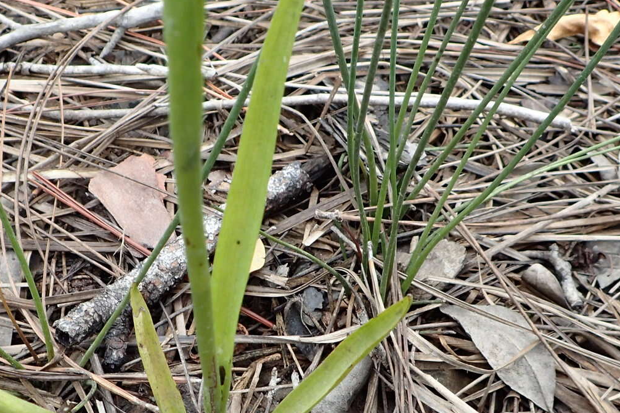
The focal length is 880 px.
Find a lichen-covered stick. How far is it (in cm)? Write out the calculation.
Position in the image: (167, 265)
Opposite edges: (59, 338), (306, 172)
Size in pixels = √((306 − 59)² + (338 − 172)²) = 298 px
Real size ≈ 9.8 cm
Depth = focal length × real size / size in pixels = 880 × 9.8 / 298 = 28.9 cm
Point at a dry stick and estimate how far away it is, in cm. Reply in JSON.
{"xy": [213, 103], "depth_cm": 32.4}
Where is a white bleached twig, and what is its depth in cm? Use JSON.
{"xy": [58, 26], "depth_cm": 34.1}
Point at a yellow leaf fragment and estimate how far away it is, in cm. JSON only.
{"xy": [579, 27], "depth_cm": 35.3}
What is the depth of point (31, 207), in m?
0.315
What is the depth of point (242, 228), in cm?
21.7
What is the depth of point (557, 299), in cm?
29.9
